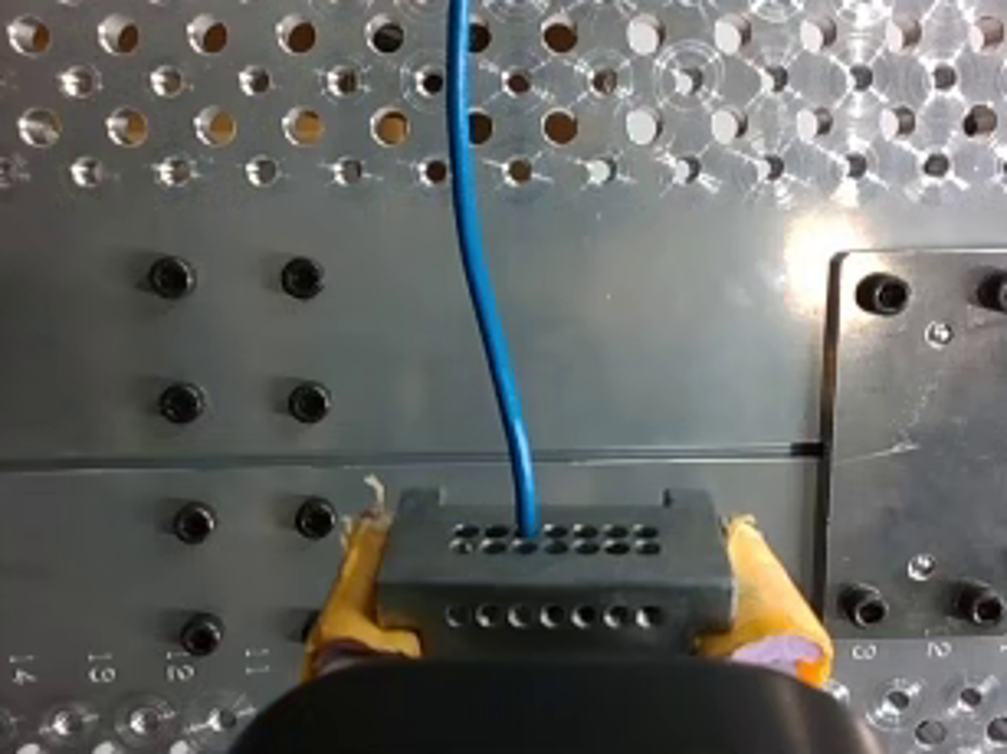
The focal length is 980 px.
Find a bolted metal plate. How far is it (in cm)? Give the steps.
Position in the image: (929, 440)
Edges: (916, 638), (937, 252)
Span in the image = sqrt((937 - 916)^2 + (638 - 252)^2) = 387 px
True span: about 10.0 cm
Distance from the camera = focal length * true span / span in the image = 980 * 10.0 / 387 = 25.3 cm
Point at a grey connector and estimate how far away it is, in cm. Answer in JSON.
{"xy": [611, 558], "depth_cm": 11.5}
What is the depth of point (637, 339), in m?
0.245
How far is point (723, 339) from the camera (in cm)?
24.6
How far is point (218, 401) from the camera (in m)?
0.243
